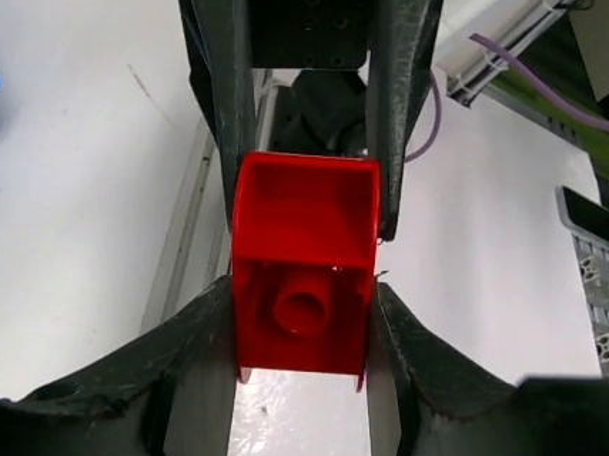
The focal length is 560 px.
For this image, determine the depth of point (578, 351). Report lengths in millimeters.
703 mm
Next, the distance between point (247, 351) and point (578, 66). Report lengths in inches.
153.1 in
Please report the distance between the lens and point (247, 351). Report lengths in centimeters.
14.0 cm
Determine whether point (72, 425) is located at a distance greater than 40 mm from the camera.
yes
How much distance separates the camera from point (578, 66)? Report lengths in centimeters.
345.4 cm
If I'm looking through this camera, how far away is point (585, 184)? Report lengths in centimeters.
92.2 cm
